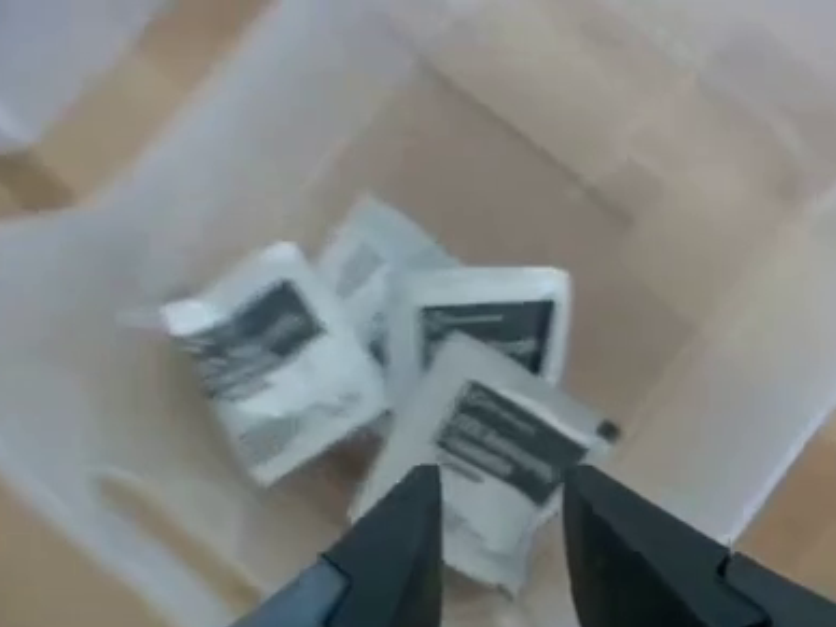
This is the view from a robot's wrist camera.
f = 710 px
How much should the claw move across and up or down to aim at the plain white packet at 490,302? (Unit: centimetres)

left by 0.1, up by 1.1

